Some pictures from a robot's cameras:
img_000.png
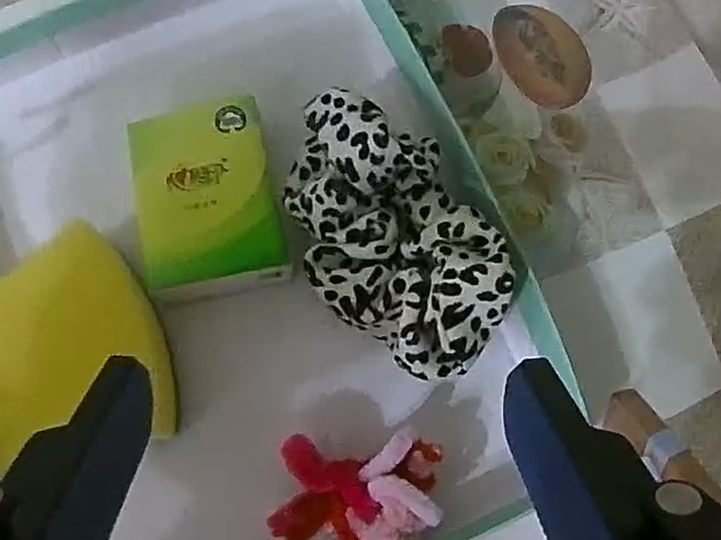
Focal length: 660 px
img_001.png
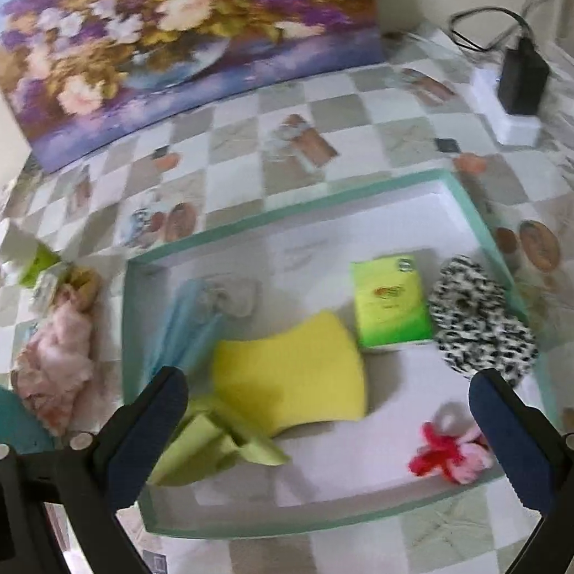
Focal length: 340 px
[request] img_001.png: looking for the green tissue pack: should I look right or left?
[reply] right
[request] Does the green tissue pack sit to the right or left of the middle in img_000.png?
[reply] left
